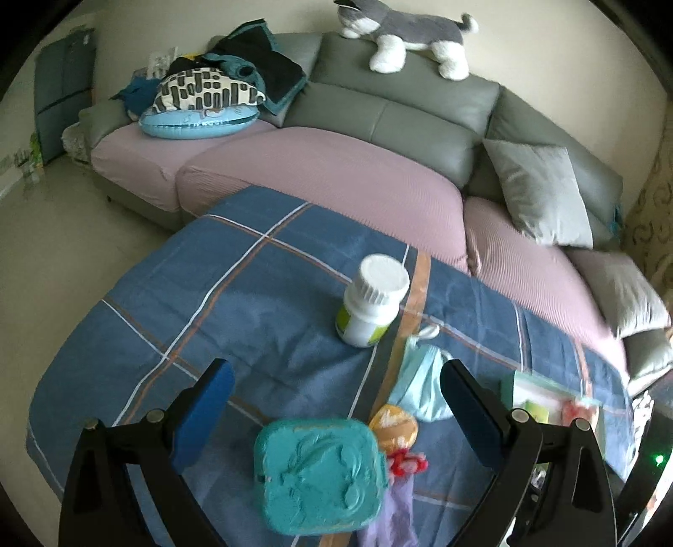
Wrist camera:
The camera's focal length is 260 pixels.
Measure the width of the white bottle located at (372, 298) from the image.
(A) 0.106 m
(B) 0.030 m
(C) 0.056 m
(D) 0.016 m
C
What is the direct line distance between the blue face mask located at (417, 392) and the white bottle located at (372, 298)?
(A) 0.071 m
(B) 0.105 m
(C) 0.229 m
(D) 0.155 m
B
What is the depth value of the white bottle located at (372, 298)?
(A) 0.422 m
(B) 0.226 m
B
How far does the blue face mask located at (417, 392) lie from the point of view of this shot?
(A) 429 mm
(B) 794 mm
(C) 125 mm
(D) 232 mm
D
